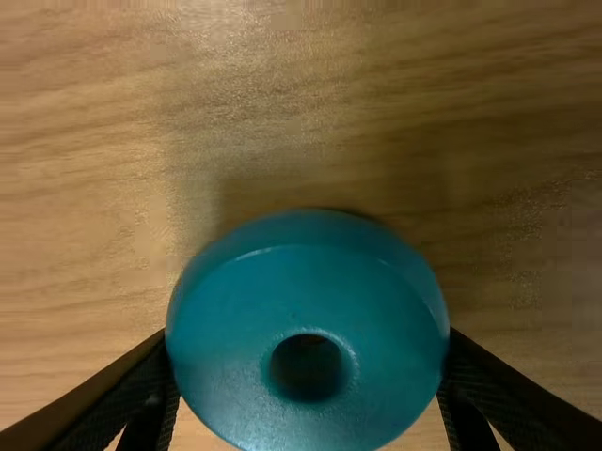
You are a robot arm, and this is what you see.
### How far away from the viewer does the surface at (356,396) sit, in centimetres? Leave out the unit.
7.4

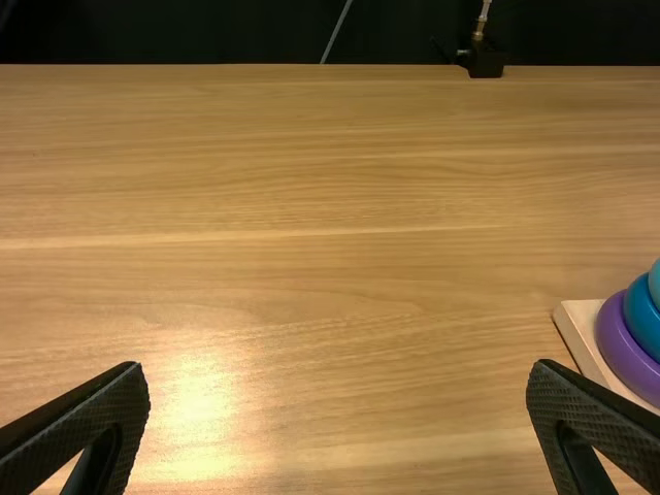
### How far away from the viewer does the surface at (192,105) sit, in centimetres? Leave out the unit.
46.3

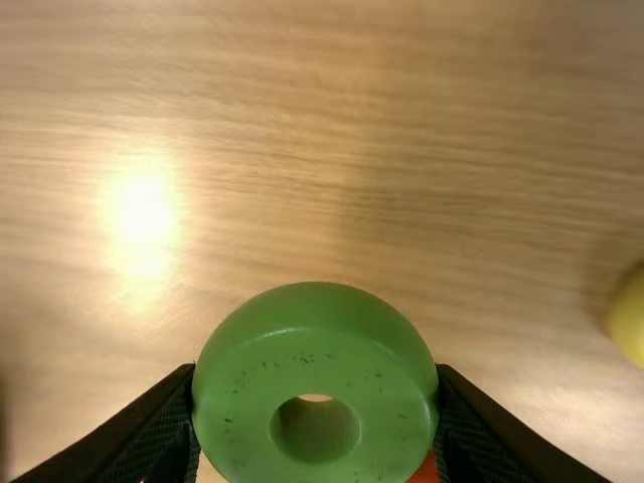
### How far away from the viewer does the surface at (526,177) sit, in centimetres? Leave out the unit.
14.9

